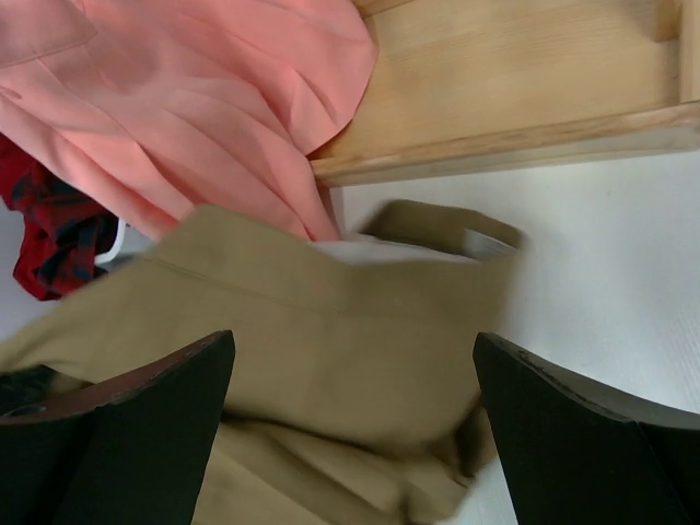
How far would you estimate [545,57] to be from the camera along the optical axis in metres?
0.41

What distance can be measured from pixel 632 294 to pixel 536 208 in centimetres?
10.9

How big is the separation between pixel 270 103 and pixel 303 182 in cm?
12.3

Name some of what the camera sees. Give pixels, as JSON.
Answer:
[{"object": "skirt", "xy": [306, 328]}]

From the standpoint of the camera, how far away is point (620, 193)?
36.4 cm

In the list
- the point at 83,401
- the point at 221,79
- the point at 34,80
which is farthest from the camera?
the point at 221,79

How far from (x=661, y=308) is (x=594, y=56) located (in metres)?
0.23

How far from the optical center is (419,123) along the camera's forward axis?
1.540 ft

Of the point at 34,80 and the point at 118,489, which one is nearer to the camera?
the point at 118,489

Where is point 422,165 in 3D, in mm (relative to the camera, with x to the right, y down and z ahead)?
(68, -105, 426)

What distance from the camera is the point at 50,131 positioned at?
14.49 inches

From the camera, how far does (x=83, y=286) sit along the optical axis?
0.65 m

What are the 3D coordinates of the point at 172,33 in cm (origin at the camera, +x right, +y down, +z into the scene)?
(-20.1, -26.3, 46.6)

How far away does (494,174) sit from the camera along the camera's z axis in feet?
1.39

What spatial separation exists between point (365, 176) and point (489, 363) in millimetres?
371

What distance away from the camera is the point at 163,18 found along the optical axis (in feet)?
1.50

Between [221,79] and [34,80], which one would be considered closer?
[34,80]

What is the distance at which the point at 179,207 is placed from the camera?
1.380 feet
